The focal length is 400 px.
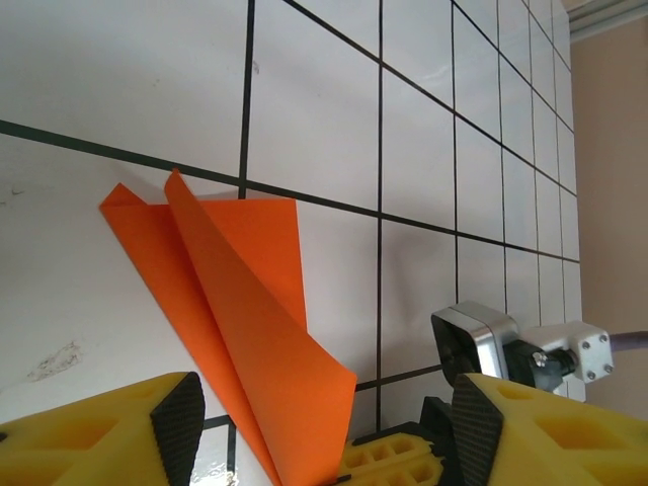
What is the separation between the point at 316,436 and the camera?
15.6 cm

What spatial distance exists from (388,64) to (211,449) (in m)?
0.243

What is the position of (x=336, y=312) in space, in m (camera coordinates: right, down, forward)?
(0.008, 0.036, 0.214)

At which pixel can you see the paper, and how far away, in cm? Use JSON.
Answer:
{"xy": [253, 304], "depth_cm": 14.0}

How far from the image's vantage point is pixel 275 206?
18.4 centimetres

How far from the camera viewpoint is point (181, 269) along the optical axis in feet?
0.502

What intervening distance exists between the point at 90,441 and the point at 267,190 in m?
0.130

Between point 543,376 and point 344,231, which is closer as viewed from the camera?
point 543,376

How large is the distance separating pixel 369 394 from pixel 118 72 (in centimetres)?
19.8

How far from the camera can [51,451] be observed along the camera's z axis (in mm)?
60

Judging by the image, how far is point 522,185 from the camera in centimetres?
43.7

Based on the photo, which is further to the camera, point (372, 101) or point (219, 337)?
point (372, 101)

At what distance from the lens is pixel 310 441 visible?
15.7 centimetres

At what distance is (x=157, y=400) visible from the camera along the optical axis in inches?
2.99

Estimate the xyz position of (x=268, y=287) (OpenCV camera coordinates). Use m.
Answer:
(-0.024, 0.019, 0.180)

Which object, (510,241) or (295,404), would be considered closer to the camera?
(295,404)

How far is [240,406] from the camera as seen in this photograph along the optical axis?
0.168 metres

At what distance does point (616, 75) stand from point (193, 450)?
818mm
